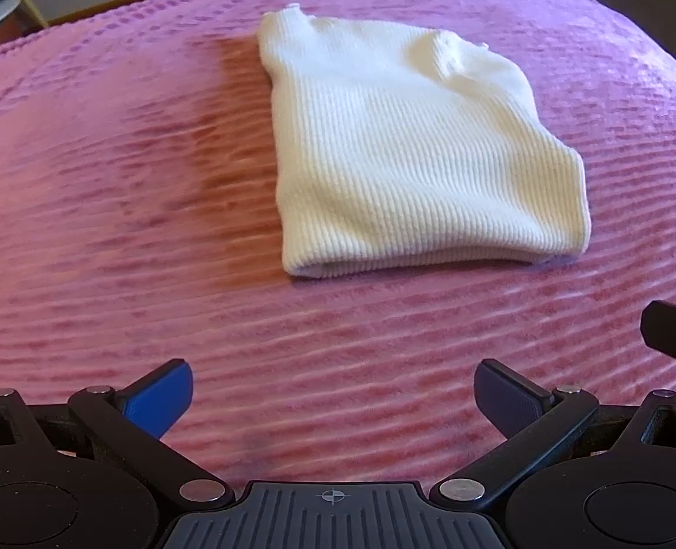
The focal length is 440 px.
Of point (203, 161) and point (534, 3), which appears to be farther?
point (534, 3)

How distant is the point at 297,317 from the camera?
245 millimetres

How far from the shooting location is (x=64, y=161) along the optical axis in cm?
31.1

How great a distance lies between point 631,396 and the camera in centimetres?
21.6

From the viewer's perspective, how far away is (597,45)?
0.414 meters

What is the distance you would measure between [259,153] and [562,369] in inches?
9.85

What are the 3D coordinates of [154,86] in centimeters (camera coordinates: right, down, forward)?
(-17.0, -17.3, 35.5)

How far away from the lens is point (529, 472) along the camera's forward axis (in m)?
0.067

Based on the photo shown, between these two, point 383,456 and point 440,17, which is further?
point 440,17

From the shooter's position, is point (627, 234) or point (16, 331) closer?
point (16, 331)

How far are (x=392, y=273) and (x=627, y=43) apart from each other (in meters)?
0.498

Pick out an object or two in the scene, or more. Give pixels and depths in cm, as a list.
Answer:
- folded white ribbed garment (413, 150): 25.0 cm
- pink ribbed bedspread (95, 221): 27.8 cm

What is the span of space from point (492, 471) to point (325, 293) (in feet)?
0.620

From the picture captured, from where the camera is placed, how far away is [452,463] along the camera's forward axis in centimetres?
20.4

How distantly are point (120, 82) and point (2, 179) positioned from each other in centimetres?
14.9

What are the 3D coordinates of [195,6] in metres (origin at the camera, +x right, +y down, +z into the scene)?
(-0.172, -0.321, 0.438)

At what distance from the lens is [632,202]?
0.954ft

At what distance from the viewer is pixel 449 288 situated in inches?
10.01
